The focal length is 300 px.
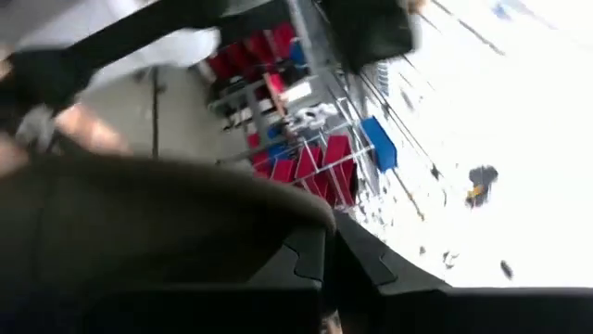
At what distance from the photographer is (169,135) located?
109.88 inches

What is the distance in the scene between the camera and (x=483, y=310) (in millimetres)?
36

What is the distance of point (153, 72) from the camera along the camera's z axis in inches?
118.15

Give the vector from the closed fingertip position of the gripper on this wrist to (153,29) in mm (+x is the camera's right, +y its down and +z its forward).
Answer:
(-210, -212, 303)

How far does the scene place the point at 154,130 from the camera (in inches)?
101.33

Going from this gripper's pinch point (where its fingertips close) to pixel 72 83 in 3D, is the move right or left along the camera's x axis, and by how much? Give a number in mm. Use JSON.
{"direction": "left", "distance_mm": 335}

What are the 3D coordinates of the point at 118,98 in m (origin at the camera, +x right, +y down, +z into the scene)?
(-1.342, -0.526, 2.231)

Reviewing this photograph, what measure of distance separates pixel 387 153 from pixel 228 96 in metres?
2.502

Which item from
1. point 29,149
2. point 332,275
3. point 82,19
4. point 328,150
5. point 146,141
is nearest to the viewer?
point 332,275

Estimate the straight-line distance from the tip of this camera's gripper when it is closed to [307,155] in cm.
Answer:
324.8

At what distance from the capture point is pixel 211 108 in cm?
443.3

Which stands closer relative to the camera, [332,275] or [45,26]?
[332,275]

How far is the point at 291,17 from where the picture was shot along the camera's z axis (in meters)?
4.559

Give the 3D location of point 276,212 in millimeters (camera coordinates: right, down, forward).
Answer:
(-7, 14, 100)

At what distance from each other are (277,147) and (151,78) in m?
1.521

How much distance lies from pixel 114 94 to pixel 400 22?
98.99 inches

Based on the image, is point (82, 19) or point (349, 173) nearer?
point (82, 19)

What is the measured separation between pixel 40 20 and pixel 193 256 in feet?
6.452

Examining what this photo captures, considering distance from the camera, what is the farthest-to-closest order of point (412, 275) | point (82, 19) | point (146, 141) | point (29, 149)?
point (146, 141) > point (82, 19) > point (29, 149) > point (412, 275)

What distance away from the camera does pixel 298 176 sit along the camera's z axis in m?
3.240

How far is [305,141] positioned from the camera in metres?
3.507

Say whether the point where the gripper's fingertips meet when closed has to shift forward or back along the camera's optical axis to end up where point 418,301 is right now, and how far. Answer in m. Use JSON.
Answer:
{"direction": "back", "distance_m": 0.066}

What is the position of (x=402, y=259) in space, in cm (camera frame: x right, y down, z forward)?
(2.4, 2.0, 6.8)

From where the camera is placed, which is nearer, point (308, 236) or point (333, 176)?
point (308, 236)

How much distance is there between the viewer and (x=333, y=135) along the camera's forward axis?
11.243ft

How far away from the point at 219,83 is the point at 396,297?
4935mm

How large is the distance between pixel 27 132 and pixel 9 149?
39 mm
